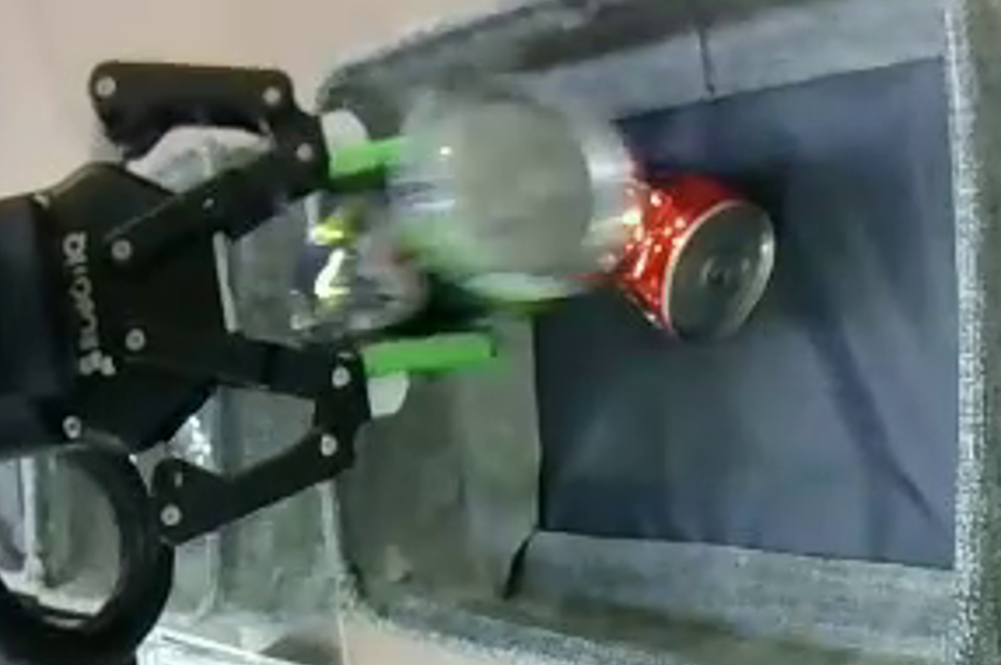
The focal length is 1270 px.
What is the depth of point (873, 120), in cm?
38.3
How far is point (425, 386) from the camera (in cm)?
53.8
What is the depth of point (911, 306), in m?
0.38
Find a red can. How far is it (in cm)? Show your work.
Pixel: (694, 271)
Edges: (676, 337), (716, 185)
Span in pixels = sqrt((716 - 676)^2 + (337 - 185)^2) = 157 px
Real span: about 5.2 cm
Distance = focal length * real span / span in pixels = 1270 * 5.2 / 157 = 42.1 cm
